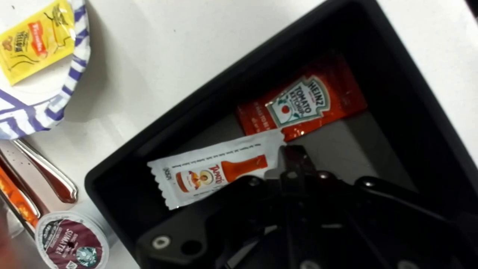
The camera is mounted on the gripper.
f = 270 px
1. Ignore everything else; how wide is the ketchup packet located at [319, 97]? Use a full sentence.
In reality, the ketchup packet located at [319, 97] is 0.033 m wide.
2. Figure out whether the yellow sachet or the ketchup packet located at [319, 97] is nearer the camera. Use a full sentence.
Of the ketchup packet located at [319, 97] and the yellow sachet, the lower depth value goes to the ketchup packet.
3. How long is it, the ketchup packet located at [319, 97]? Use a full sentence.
The length of the ketchup packet located at [319, 97] is about 0.071 m.
